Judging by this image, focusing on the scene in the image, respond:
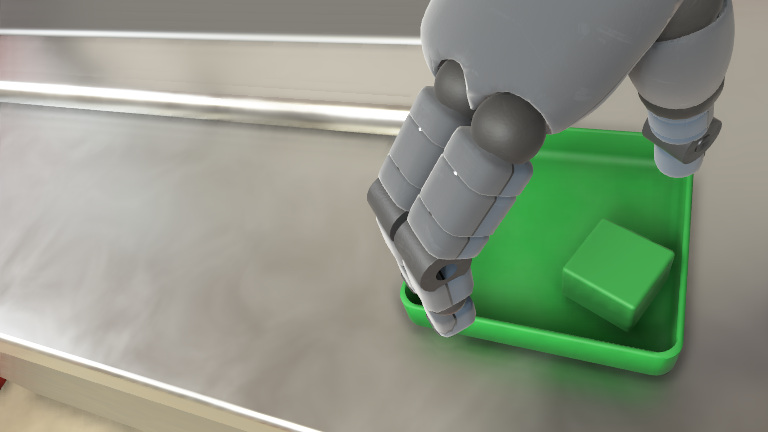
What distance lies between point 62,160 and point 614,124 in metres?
0.417

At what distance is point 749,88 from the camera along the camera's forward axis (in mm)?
348

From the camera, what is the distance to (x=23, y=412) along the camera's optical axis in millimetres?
1424

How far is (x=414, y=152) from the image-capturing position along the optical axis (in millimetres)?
158

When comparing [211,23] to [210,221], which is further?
[211,23]

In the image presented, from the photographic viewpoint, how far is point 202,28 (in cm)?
48.7

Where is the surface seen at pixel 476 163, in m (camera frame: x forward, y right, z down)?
(0.139, 0.022, -0.013)

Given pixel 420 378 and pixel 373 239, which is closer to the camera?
pixel 420 378

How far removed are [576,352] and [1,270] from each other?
1.268ft

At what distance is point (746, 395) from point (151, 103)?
0.437 metres

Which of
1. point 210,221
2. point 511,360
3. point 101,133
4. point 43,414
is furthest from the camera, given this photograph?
point 43,414

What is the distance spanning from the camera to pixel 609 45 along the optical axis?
128 mm

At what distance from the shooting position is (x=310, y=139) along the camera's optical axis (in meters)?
0.412

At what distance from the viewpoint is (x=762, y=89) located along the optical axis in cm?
34.5

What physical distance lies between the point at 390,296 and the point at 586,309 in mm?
103

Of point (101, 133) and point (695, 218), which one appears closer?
point (695, 218)

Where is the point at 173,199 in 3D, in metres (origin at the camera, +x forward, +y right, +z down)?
(0.409, -0.149, -0.012)

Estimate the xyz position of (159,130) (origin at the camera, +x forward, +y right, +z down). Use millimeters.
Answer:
(459, -179, -68)

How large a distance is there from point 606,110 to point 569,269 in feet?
0.458

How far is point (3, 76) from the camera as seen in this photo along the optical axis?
1.733 feet

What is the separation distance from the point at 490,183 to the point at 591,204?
0.205 meters

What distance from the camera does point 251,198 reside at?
391 millimetres

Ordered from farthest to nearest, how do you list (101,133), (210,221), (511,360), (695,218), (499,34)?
(101,133) > (210,221) > (695,218) > (511,360) > (499,34)
